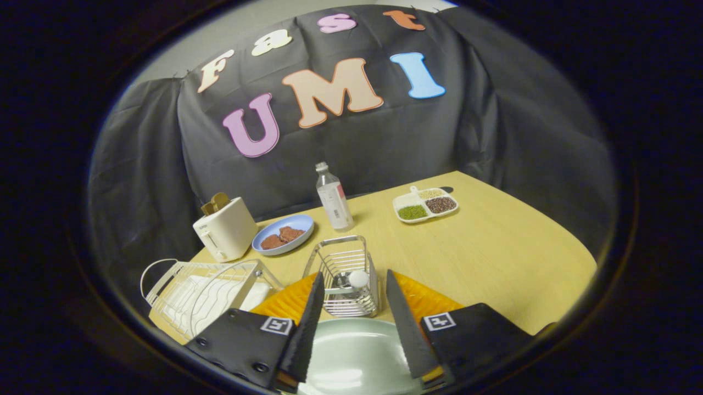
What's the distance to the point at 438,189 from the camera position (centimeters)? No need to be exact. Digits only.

50

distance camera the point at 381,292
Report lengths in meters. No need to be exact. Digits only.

0.24

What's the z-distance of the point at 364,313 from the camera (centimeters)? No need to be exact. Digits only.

20

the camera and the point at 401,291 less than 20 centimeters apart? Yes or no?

Yes.

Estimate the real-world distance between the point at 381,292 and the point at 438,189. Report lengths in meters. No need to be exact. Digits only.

0.39

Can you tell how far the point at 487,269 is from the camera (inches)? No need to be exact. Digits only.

8

